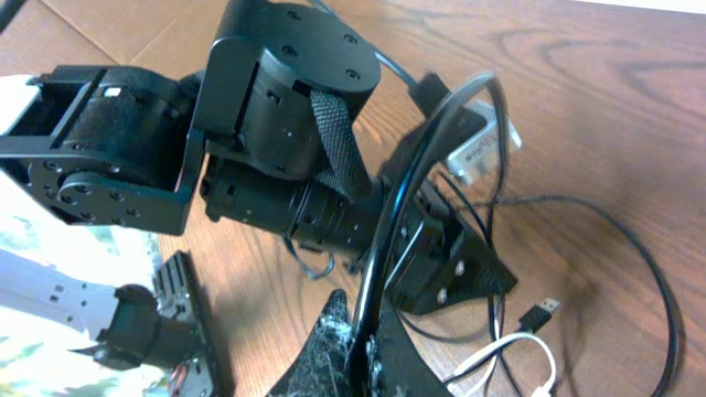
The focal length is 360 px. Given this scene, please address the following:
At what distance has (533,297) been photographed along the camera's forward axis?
0.34 metres

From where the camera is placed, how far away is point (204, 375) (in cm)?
46.4

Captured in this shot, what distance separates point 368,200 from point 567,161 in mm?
308

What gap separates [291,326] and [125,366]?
200mm

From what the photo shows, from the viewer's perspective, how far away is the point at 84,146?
0.15 metres

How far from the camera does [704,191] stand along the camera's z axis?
1.051 ft

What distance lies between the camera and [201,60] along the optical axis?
842 millimetres

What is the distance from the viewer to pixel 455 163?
19.6 centimetres

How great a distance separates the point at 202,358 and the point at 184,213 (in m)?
0.40

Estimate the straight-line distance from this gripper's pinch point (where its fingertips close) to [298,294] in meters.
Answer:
0.42

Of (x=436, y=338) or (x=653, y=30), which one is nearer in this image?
(x=436, y=338)

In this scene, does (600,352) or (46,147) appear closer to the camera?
(46,147)

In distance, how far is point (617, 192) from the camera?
14.03 inches

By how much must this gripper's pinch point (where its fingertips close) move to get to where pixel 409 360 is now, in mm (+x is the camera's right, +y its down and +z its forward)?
(11, -6, -32)

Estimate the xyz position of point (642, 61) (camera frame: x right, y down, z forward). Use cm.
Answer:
(34.3, -15.9, 41.5)

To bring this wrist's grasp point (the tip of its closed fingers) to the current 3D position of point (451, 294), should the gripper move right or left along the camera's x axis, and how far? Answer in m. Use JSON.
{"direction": "right", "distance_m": 0.061}

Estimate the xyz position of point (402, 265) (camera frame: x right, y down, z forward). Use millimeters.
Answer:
(29, 37, 196)

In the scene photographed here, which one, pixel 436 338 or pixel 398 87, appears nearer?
pixel 436 338

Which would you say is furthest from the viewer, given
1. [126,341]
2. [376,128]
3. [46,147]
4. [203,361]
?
[376,128]

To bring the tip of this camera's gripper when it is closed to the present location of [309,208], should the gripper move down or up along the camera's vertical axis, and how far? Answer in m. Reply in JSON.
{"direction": "up", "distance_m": 0.029}

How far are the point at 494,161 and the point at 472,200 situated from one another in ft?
0.80

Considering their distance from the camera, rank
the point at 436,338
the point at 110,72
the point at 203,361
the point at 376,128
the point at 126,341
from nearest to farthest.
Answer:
the point at 110,72 → the point at 436,338 → the point at 126,341 → the point at 203,361 → the point at 376,128

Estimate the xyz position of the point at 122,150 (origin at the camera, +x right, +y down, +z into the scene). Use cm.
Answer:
(-9.8, -2.0, 15.3)

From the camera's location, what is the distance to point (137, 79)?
0.17 m

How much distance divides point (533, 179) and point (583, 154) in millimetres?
57

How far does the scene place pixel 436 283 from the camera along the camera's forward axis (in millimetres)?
202

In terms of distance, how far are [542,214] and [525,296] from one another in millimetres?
92
